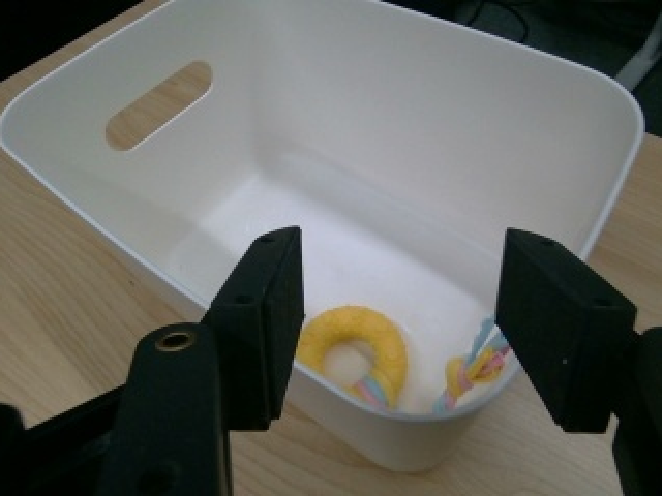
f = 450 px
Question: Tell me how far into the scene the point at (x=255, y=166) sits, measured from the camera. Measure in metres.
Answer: Looks like 0.373 m.

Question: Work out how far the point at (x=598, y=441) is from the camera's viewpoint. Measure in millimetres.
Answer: Close to 238 mm.

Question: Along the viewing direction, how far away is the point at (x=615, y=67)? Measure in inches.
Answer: It's about 50.7 in away.

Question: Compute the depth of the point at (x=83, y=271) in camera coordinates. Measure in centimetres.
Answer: Roughly 35.3 cm.

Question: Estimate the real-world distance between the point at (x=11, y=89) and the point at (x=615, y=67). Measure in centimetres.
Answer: Best guess: 148.3 cm.

